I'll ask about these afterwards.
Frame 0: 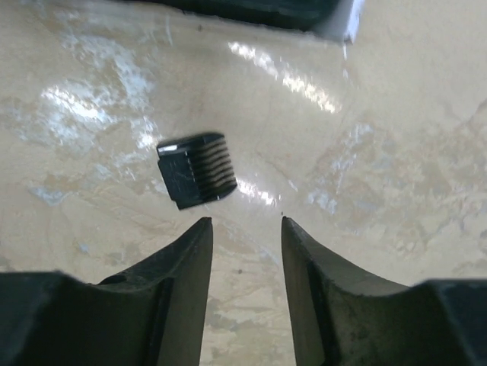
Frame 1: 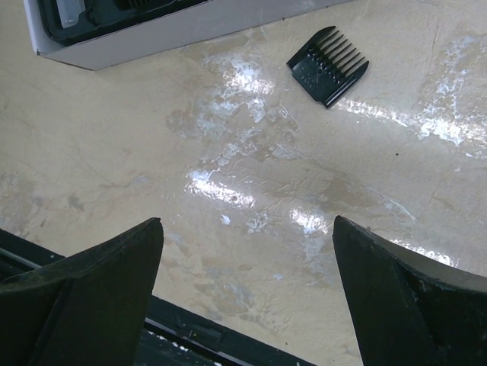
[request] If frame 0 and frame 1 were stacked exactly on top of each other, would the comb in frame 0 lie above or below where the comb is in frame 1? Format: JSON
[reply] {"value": "below"}
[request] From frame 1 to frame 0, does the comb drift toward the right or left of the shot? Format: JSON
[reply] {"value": "left"}
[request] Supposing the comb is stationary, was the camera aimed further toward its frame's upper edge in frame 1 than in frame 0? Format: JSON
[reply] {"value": "no"}
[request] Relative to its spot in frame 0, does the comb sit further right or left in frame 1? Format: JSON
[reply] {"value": "right"}
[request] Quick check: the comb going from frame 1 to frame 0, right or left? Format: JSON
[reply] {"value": "left"}
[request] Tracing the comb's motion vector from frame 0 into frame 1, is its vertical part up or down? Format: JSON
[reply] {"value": "up"}
